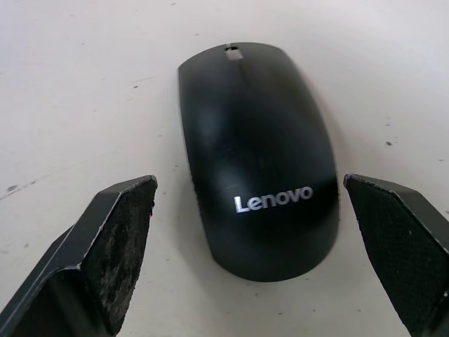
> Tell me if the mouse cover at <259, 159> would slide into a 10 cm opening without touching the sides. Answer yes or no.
Yes.
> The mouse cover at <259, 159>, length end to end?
10.4 cm.
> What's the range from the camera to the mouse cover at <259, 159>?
9.7 cm.
